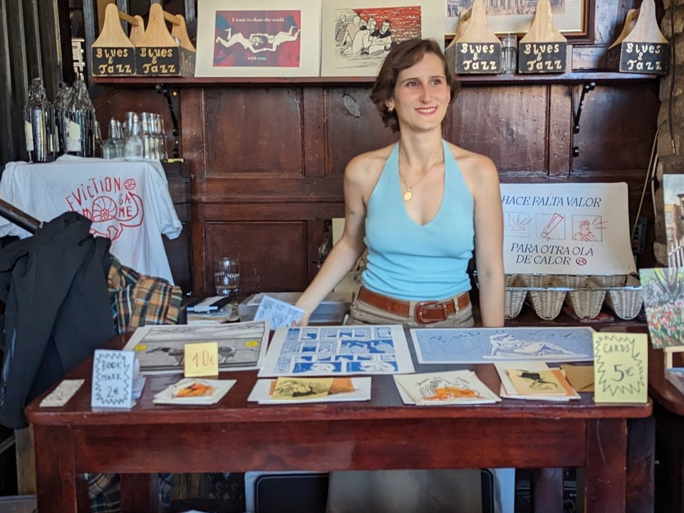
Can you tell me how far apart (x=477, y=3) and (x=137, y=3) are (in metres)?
1.59

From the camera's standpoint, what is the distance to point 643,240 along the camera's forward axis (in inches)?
114

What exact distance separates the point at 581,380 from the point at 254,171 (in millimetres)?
2047

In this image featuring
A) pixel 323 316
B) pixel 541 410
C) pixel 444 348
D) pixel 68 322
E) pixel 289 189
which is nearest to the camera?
pixel 541 410

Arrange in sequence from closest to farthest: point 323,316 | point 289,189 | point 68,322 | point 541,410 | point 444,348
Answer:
point 541,410 < point 444,348 < point 68,322 < point 323,316 < point 289,189

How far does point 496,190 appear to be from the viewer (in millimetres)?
1986

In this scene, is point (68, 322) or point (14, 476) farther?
point (14, 476)

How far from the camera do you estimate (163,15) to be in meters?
2.79

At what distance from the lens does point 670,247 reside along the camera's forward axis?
1.35 meters

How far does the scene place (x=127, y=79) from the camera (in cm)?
281

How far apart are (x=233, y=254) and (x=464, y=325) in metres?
1.40

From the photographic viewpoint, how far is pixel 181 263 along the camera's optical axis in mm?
3067

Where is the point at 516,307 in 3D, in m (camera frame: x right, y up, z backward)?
(0.65, -0.19, -2.53)

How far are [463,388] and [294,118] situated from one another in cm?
201

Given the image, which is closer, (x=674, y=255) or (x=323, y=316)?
(x=674, y=255)

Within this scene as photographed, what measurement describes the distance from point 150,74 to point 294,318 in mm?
1483

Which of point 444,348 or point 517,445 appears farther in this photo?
point 444,348

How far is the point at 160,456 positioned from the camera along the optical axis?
122 centimetres

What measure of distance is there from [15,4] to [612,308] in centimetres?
266

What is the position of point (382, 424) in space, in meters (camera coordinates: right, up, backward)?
(0.07, -0.29, -1.20)

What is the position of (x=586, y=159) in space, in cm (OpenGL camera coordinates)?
(106, 42, -294)

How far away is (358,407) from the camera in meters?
1.17

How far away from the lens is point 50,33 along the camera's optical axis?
3062 millimetres
